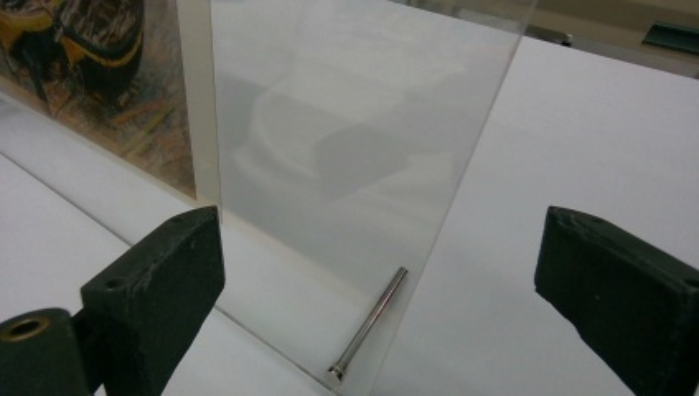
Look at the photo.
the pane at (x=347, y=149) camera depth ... 25.2 cm
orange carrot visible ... false
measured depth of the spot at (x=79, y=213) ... 19.8 cm
